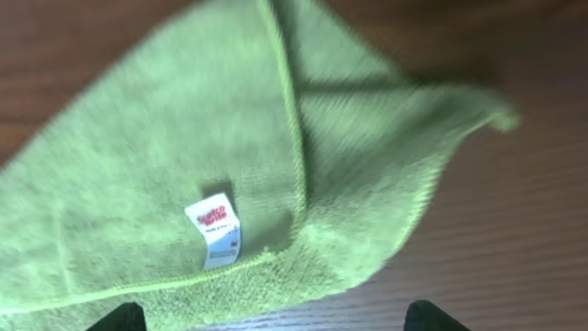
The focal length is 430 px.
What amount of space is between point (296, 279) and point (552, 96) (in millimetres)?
145

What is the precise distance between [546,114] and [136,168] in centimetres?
20.1

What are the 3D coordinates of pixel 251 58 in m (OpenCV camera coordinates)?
(-0.022, -0.053, 0.216)

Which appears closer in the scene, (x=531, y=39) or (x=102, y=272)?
(x=531, y=39)

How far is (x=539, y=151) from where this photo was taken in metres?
0.200

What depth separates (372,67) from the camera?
0.209 meters

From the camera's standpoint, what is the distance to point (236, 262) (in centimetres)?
22.5

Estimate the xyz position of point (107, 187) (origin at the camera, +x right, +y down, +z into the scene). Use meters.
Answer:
(-0.104, 0.012, 0.234)

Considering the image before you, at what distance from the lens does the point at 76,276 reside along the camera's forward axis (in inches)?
9.55

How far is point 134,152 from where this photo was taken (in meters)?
0.231

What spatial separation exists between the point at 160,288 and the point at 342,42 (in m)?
0.162

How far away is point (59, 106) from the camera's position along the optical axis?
0.239 metres

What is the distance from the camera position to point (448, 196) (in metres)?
0.208

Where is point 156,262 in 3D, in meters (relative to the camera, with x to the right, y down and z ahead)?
(-0.076, 0.054, 0.234)

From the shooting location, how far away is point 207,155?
8.82 inches

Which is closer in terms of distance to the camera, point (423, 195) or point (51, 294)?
point (423, 195)

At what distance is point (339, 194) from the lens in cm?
21.4

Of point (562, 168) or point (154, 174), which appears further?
point (154, 174)

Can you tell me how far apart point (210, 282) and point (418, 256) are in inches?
4.26

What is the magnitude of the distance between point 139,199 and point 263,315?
0.092 metres
